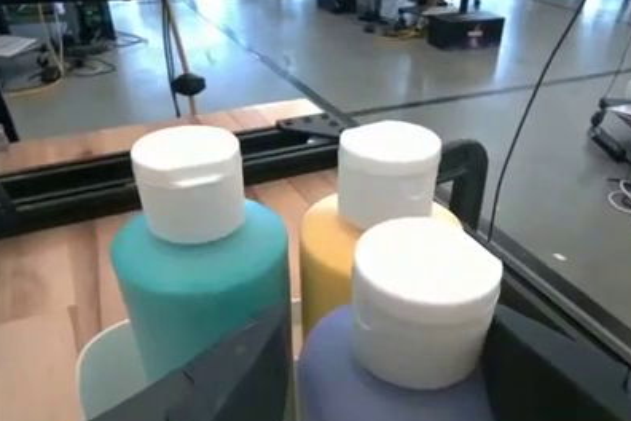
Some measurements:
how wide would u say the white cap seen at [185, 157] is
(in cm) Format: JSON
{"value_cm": 2.6}
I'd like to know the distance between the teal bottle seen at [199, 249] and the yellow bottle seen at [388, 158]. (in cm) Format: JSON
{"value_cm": 5.5}
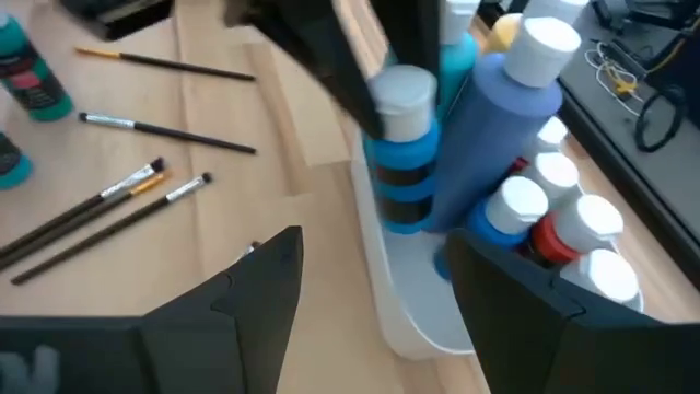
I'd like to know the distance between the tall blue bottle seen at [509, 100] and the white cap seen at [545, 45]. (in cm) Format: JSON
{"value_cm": 2.8}
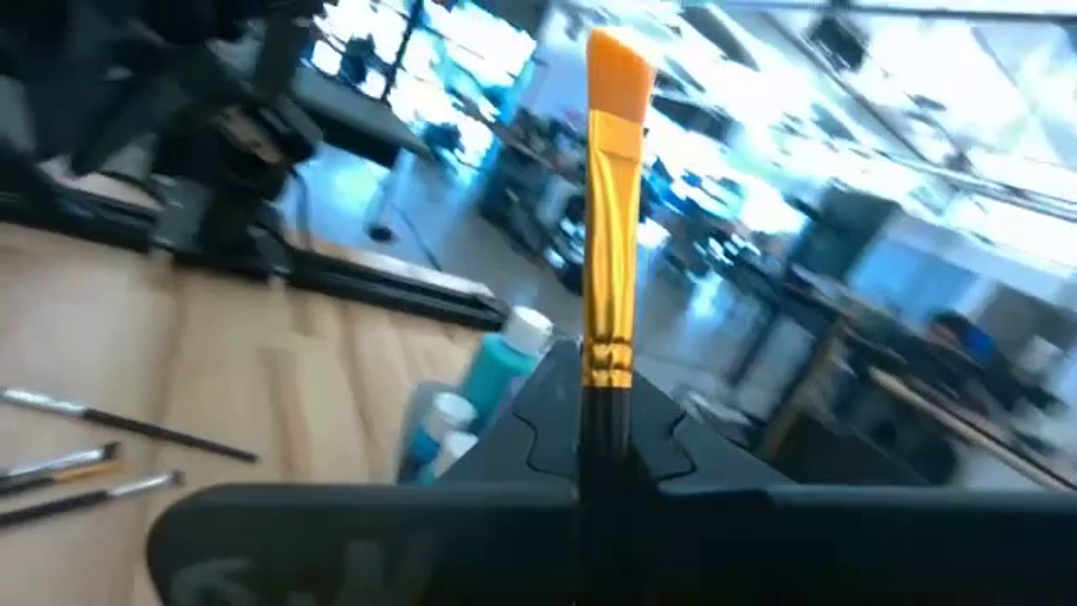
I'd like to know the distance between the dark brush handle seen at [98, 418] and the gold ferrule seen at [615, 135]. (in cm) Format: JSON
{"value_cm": 39.6}
